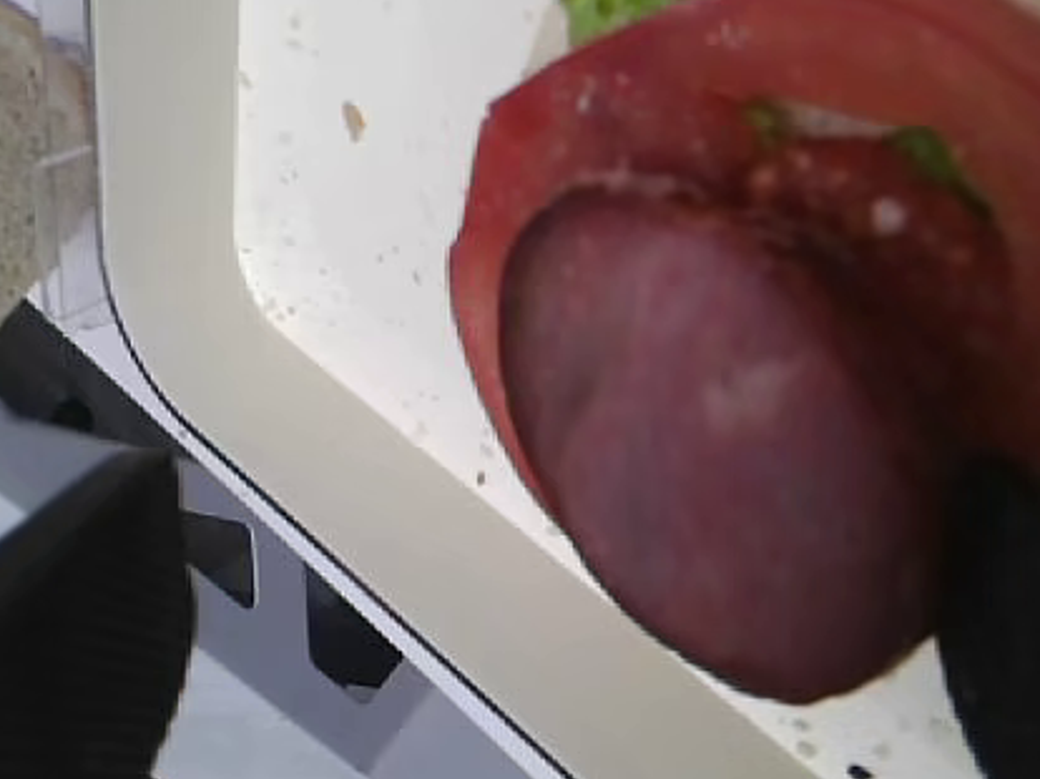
Which side edge of the image is the meat patty close to, right or left?
Answer:
Right.
Is it false that the meat patty sits left of the photo's centre?
Answer:
Yes.
